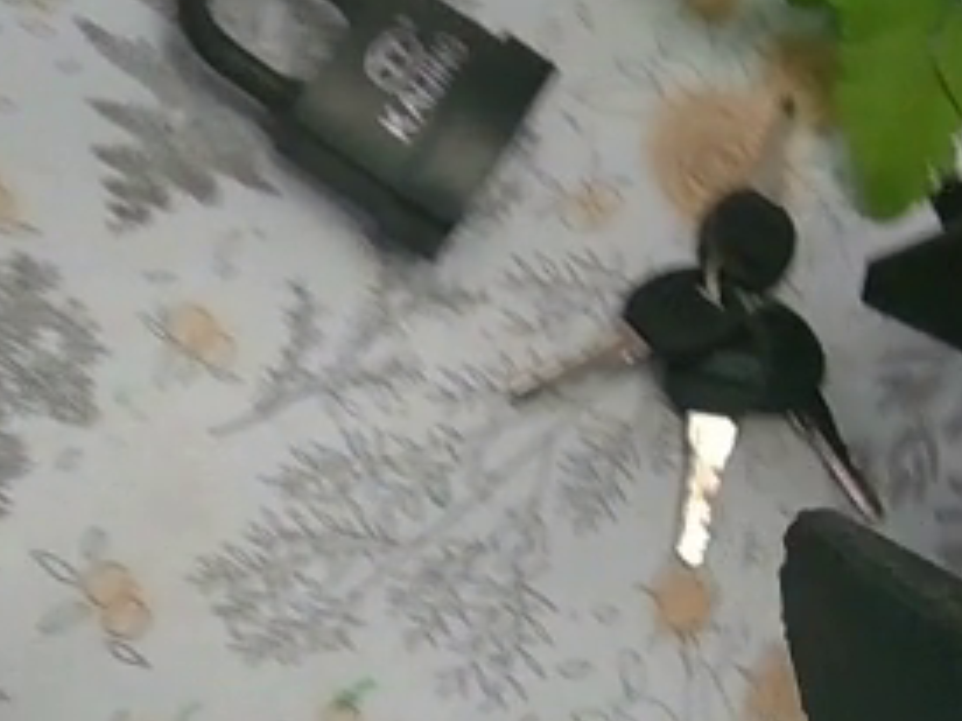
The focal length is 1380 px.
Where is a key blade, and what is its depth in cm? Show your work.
Location: (708, 435)
Edge pixels: (700, 565), (711, 415)
Size in pixels = √((711 - 700)² + (565 - 415)²) = 150 px
Actual size ≈ 3.8 cm
Distance from the camera = focal length × actual size / size in pixels = 1380 × 3.8 / 150 = 35.0 cm
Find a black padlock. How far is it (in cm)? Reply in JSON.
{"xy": [421, 96], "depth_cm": 31.6}
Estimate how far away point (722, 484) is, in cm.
34.4
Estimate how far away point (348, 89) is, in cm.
31.3
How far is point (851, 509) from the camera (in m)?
0.353
